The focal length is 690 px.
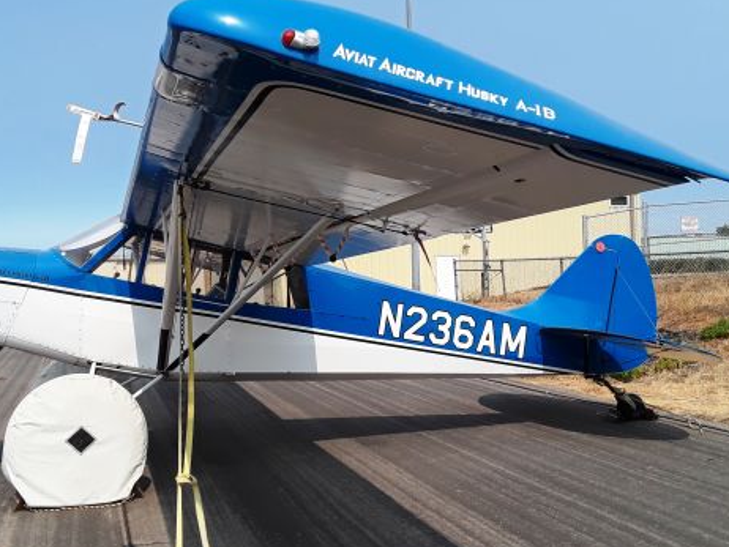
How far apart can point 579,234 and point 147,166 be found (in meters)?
32.9

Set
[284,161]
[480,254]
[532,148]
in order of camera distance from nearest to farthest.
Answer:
[532,148] < [284,161] < [480,254]

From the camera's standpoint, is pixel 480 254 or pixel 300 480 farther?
pixel 480 254

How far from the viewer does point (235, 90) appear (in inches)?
111

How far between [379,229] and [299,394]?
191 inches

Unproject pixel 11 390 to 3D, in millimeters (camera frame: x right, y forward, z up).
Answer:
(-5437, 10255, -1799)

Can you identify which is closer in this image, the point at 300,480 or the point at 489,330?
the point at 300,480

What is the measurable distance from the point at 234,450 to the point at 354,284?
6.68 feet

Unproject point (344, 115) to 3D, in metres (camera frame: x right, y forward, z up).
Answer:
(-0.09, 2.99, 0.69)

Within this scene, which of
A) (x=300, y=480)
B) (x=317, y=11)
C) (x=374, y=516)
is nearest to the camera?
(x=317, y=11)

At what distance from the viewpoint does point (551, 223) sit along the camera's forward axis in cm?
3576

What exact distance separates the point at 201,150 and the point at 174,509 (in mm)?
2484

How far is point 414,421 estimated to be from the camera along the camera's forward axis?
8.09 metres

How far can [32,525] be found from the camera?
429cm

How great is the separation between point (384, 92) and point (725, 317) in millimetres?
13211

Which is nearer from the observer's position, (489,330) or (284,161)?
(284,161)

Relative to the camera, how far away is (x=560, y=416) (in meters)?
8.47

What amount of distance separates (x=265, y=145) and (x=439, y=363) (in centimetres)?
432

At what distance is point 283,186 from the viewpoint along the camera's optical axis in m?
4.57

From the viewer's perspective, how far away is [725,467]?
20.1 ft

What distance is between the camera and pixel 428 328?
7307 millimetres

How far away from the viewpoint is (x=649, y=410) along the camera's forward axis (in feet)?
26.8

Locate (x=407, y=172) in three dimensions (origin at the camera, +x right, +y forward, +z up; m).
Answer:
(0.23, 3.74, 0.55)
